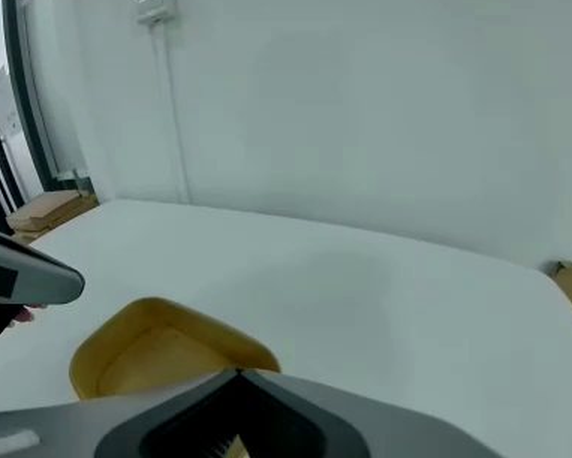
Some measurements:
**Is it point column 445, row 252 or point column 51, row 181 that's farther from the camera?**
point column 51, row 181

**distance camera point column 433, row 153**
0.432 m

**Is point column 211, row 75 in excess of 0.2 m from the lens?**
yes

**Let me know the depth of point column 222, row 84.**
0.438 m

**Quick one: point column 367, row 68 nearer the lens than point column 129, row 117?**
yes

